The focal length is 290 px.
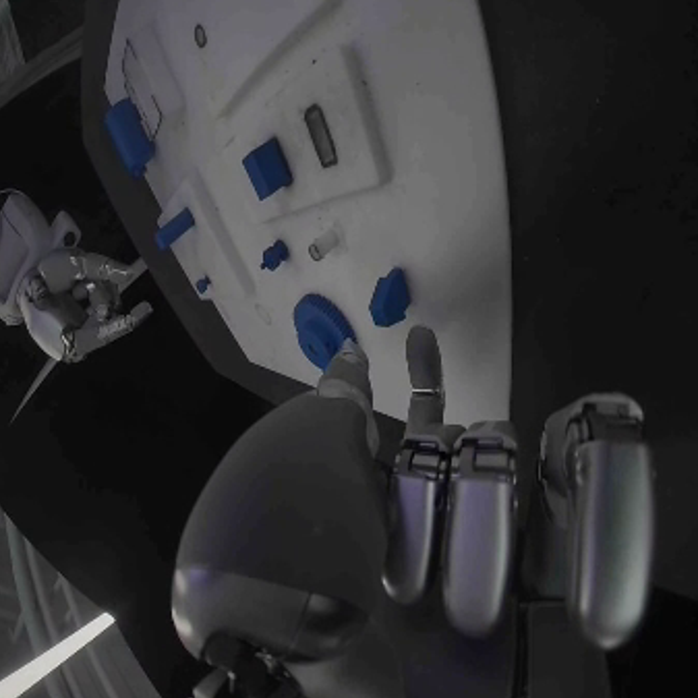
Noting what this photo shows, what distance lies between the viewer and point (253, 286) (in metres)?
0.28

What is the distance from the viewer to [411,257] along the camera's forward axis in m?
0.15

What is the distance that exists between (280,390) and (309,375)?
155 millimetres

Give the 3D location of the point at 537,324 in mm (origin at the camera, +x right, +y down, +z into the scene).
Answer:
(93, -13, 122)

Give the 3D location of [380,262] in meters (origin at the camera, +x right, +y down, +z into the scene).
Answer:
(0.017, -0.040, 0.161)

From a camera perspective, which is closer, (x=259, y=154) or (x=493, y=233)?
(x=493, y=233)

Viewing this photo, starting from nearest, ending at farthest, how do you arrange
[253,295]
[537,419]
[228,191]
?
[537,419], [228,191], [253,295]

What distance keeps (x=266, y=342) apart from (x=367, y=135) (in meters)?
0.27

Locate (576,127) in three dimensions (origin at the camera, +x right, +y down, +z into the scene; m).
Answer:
(0.076, -0.066, 0.068)

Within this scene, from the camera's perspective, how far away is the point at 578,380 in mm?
119

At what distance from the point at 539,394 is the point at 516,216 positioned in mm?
87

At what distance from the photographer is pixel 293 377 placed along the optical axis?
1.179 ft

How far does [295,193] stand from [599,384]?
7.36 inches

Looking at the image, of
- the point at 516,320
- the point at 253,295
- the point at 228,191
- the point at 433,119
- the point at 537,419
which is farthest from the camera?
the point at 253,295

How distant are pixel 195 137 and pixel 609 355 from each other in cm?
29.9

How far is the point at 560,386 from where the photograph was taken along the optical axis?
0.13m

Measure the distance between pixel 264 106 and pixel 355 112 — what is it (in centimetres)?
5.8

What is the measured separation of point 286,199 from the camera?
164 millimetres

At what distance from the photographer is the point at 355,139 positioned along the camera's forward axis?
114 millimetres

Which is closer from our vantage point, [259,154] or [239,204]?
[259,154]

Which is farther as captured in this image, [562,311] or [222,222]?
[222,222]

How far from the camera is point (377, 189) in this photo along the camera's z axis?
134mm

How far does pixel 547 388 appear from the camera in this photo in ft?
0.45
